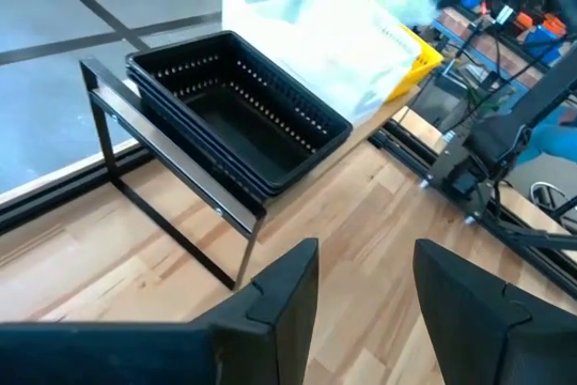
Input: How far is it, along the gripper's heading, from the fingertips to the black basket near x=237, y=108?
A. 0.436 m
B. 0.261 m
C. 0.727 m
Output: B
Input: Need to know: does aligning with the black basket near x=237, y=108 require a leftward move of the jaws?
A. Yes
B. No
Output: A
